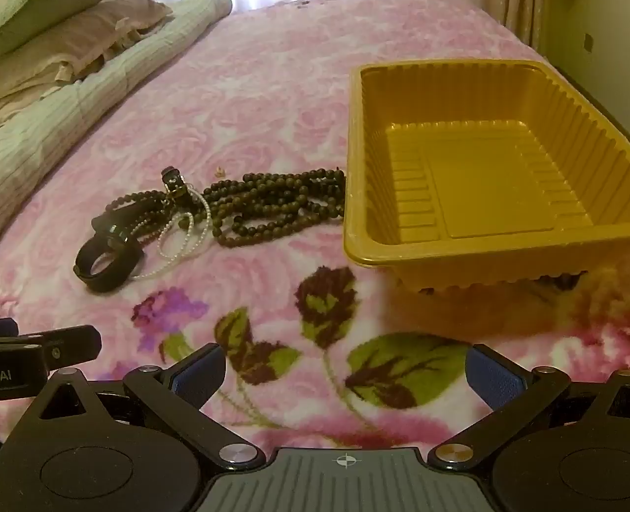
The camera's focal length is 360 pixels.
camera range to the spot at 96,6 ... 62cm.
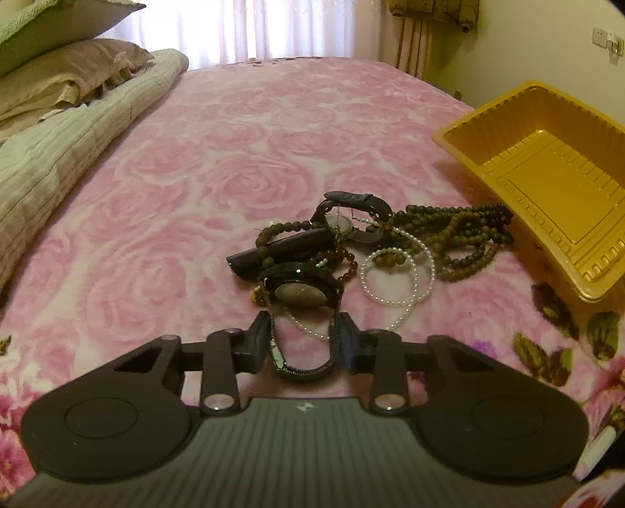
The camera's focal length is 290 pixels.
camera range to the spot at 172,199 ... 27cm.
